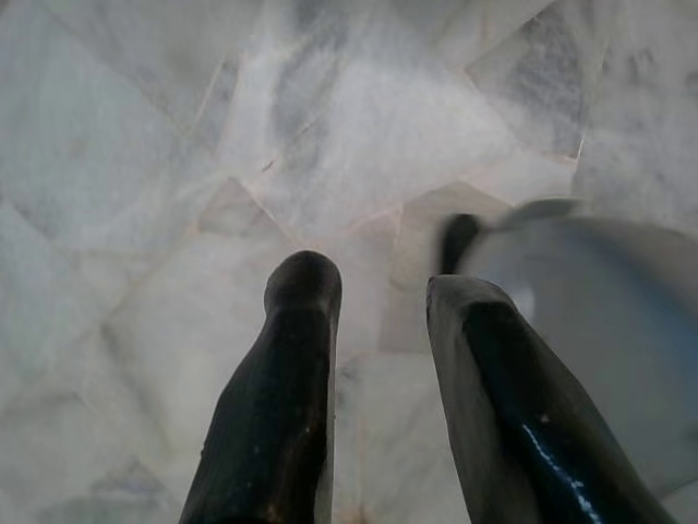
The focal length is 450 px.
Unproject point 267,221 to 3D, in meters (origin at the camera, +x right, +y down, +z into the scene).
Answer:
(-0.120, -0.058, 0.620)

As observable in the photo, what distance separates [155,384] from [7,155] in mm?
404

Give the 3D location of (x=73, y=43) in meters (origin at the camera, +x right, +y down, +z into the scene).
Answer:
(-0.391, -0.307, 0.611)

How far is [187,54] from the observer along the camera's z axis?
0.595m

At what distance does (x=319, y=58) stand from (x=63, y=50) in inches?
14.33

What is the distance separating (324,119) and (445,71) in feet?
0.553

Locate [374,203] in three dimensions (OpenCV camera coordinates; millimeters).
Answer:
(28, -80, 602)

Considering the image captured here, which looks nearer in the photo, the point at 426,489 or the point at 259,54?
the point at 259,54

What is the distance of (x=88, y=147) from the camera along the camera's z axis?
63.0cm

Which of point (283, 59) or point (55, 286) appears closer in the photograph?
point (283, 59)

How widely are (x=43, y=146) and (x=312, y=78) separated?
0.409m

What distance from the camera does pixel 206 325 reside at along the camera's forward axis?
2.143ft

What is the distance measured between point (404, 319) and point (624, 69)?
1.401 ft

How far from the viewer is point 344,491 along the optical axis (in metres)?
0.676

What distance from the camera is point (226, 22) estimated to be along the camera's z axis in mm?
584

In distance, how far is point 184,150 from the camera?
0.616 meters

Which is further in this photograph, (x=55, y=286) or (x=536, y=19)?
(x=55, y=286)

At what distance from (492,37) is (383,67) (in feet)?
0.466

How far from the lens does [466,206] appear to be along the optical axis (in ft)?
1.940

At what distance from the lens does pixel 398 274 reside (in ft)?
2.012

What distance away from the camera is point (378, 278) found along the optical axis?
61.7 cm
